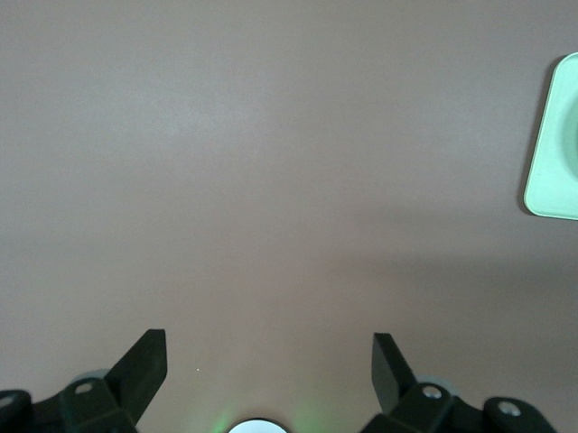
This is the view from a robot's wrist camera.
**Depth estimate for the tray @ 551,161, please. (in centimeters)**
The camera is 58.4 cm from the tray @ 551,161.

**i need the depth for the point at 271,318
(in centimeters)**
Roughly 65.6 cm from the viewpoint.

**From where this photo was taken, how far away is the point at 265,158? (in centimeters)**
Roughly 60.5 cm.

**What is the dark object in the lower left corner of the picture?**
It is one of the black fingers of a gripper.

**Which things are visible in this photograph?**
Gripper fingers, a mint-green tray-like object, a white rounded object, a grey surface

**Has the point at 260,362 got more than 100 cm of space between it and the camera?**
No

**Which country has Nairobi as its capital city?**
Nairobi is the capital city of Kenya.

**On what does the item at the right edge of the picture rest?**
On the plain grey surface

